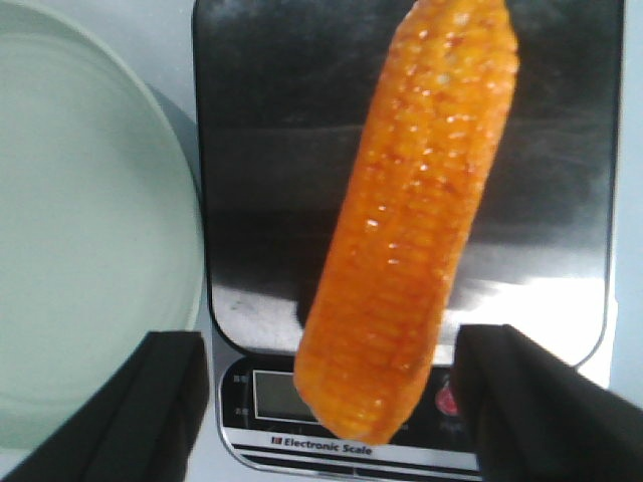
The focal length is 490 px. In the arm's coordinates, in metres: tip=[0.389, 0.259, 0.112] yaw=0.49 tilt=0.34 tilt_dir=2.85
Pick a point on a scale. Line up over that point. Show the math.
Scale: pixel (286, 69)
Going straight down, the gripper lands at: (346, 337)
Gap right in the image ≈ -0.026 m
Gap up in the image ≈ 0.079 m
Image right, in the arm's axes = (cos(yaw), sin(yaw)) = (cos(0.49), sin(0.49)) = (0.882, 0.471)
Image up, in the arm's axes = (-sin(yaw), cos(yaw)) = (-0.471, 0.882)
Move = gap right · image right + gap up · image up = -0.026 · (0.882, 0.471) + 0.079 · (-0.471, 0.882) = (-0.060, 0.057) m
New position = tip + move = (0.389, 0.259) + (-0.060, 0.057) = (0.329, 0.316) m
Length of the move = √((-0.060)² + 0.057²) = 0.083 m
Already lined up (within 0.02 m)? 0.083 ≥ 0.02, so no
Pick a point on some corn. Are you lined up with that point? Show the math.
Corn: pixel (440, 104)
Going straight down, the gripper lands at: (346, 337)
Gap right in the image ≈ 0.024 m
Gap up in the image ≈ 0.061 m
Image right, in the arm's axes = (cos(yaw), sin(yaw)) = (cos(0.49), sin(0.49)) = (0.882, 0.471)
Image up, in the arm's axes = (-sin(yaw), cos(yaw)) = (-0.471, 0.882)
Move = gap right · image right + gap up · image up = 0.024 · (0.882, 0.471) + 0.061 · (-0.471, 0.882) = (-0.008, 0.065) m
New position = tip + move = (0.389, 0.259) + (-0.008, 0.065) = (0.381, 0.324) m
Length of the move = √((-0.008)² + 0.065²) = 0.065 m
Lined up (within 0.02 m)? 0.065 ≥ 0.02, so no
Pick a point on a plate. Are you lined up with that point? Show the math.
Plate: pixel (101, 240)
Going straight down, the gripper lands at: (346, 337)
Gap right in the image ≈ -0.125 m
Gap up in the image ≈ 0.016 m
Image right, in the arm's axes = (cos(yaw), sin(yaw)) = (cos(0.49), sin(0.49)) = (0.882, 0.471)
Image up, in the arm's axes = (-sin(yaw), cos(yaw)) = (-0.471, 0.882)
Move = gap right · image right + gap up · image up = -0.125 · (0.882, 0.471) + 0.016 · (-0.471, 0.882) = (-0.118, -0.045) m
New position = tip + move = (0.389, 0.259) + (-0.118, -0.045) = (0.271, 0.214) m
Length of the move = √((-0.118)² + (-0.045)²) = 0.126 m
Lined up (within 0.02 m)? 0.126 ≥ 0.02, so no
